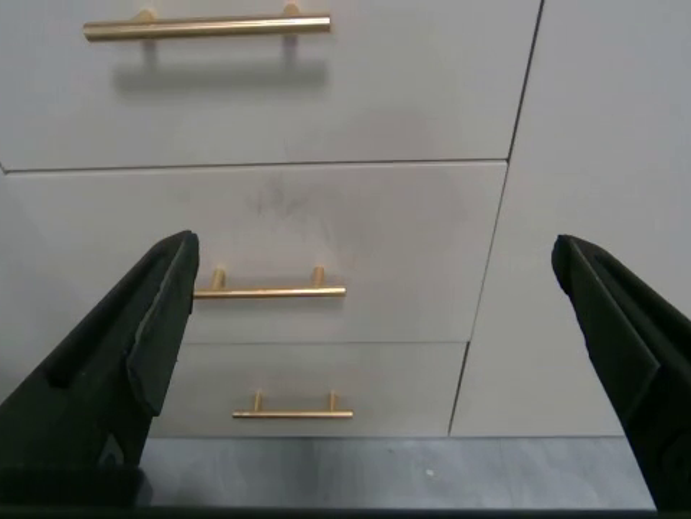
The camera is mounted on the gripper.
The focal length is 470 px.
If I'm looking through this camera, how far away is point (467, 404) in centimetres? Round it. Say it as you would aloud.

sixty-two centimetres

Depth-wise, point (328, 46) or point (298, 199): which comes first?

point (328, 46)

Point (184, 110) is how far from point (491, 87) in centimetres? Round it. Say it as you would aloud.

twenty-one centimetres

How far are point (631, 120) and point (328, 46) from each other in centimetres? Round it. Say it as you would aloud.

twenty-two centimetres

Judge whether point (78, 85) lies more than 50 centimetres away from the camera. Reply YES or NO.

NO

